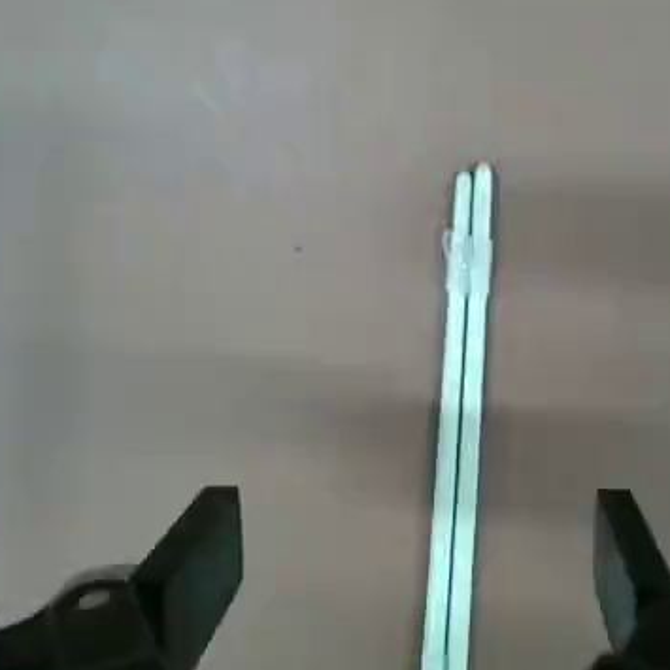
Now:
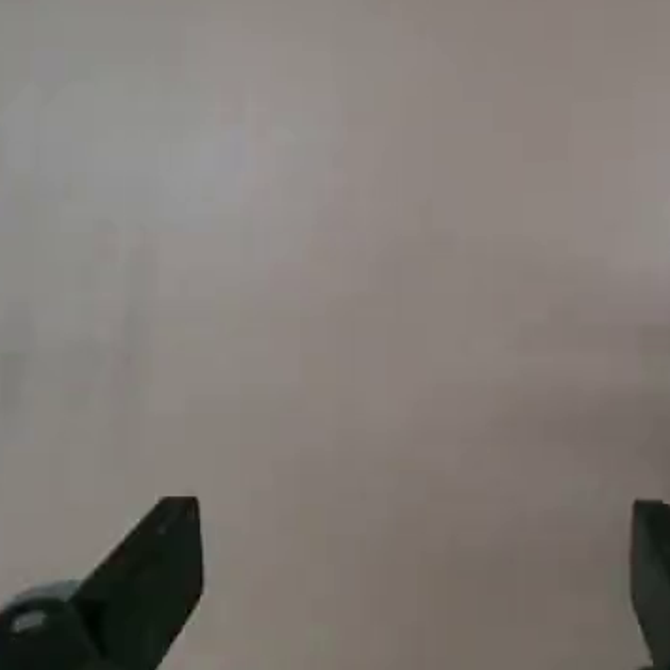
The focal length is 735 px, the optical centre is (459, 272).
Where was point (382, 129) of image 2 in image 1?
out of view
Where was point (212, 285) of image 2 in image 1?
[206, 289]
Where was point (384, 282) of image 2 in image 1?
[581, 293]
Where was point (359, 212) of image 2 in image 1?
[534, 135]
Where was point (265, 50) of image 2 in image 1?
out of view
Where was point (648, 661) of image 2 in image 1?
on the gripper
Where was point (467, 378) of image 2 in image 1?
out of view
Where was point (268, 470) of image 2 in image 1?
[321, 668]
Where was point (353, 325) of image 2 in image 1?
[510, 385]
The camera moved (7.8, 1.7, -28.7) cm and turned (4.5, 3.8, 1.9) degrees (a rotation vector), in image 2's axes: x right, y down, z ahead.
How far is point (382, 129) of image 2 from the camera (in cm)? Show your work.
Match in image 1: out of view, so can't triangulate
Depth by eye ≈ 51.7 cm
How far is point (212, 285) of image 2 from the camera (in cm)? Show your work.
Match in image 1: (206, 289)
Lens distortion: small
Corrected for the turn = (206, 289) rotated by (-4.5, -3.8, -1.9) degrees = (150, 358)
Shift in y = 358 − 285 = 73 px
Pixels from centre = 358 − 272 = 86 px
Depth = (focal length × move down − pixels from centre × move ahead) / shift = (735 × 1.7 − 86 × (-28.7)) / 73 = (1249.5 − (-2468.2)) / 73 = 3717.7 / 73 = 50.9 cm
